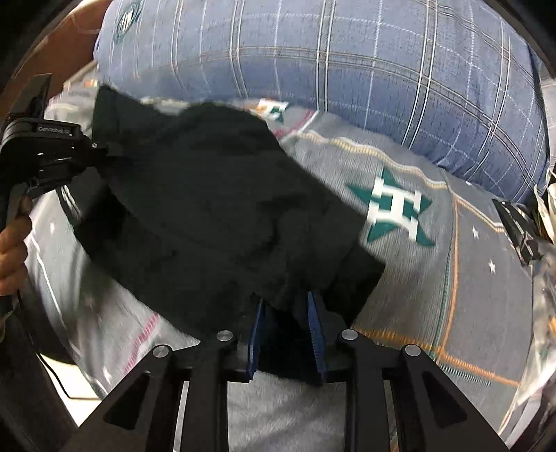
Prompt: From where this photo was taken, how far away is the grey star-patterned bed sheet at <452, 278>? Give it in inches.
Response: Looks like 6.2 inches.

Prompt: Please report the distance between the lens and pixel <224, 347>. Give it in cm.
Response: I'd estimate 7.0 centimeters.

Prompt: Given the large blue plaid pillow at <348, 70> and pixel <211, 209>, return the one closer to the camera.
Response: Pixel <211, 209>, by the look of it.

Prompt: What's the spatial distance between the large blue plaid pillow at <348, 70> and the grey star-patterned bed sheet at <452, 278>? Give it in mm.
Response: The distance is about 313 millimeters.

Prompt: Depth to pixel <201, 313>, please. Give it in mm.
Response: Roughly 149 millimeters.

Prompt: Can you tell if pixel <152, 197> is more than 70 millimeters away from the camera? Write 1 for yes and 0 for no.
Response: 1

